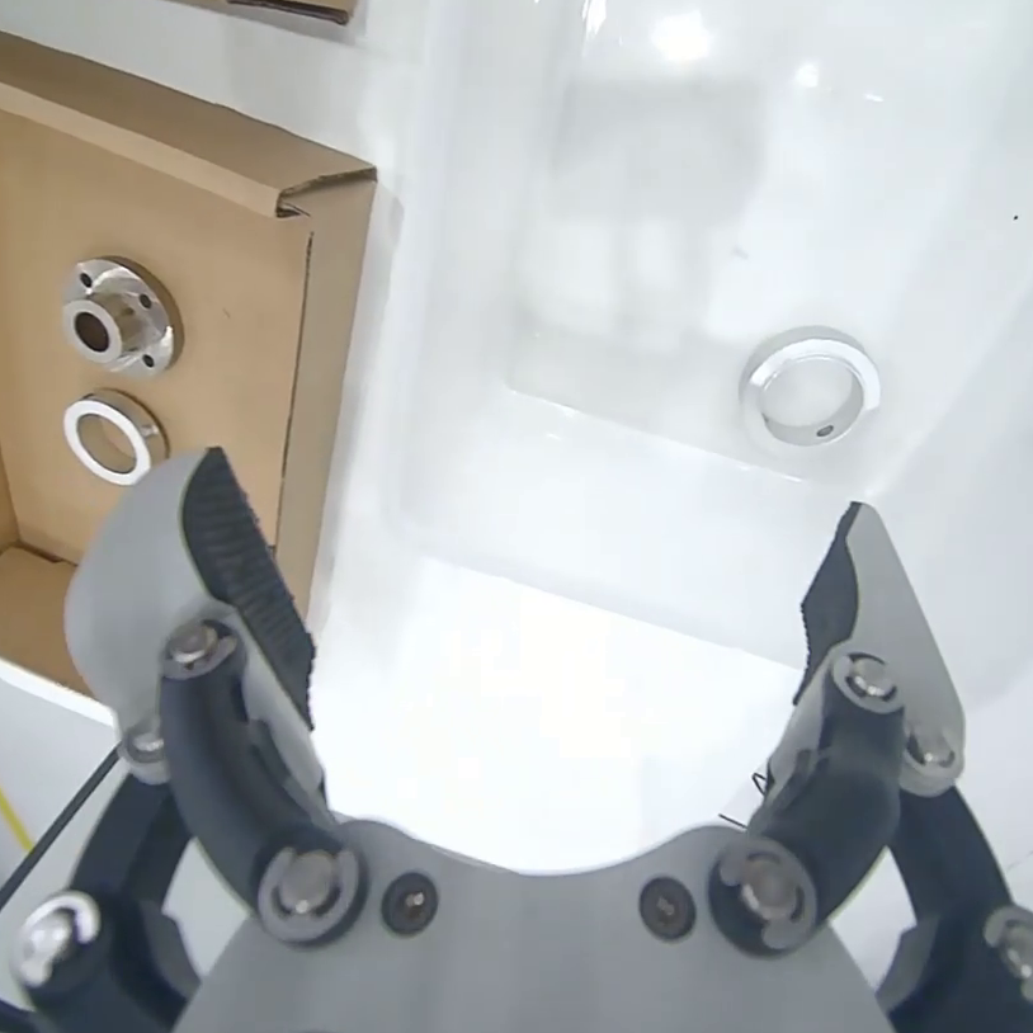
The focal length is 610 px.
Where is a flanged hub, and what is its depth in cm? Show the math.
Pixel: (119, 309)
Edge pixels: (112, 372), (136, 264)
Size in the image = √((136 − 112)² + (372 − 264)²) = 111 px
Real size ≈ 4.9 cm
Depth = focal length × real size / size in the image = 610 × 4.9 / 111 = 26.9 cm
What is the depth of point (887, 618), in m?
0.10
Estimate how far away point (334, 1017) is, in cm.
4.9
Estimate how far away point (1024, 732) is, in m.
1.26
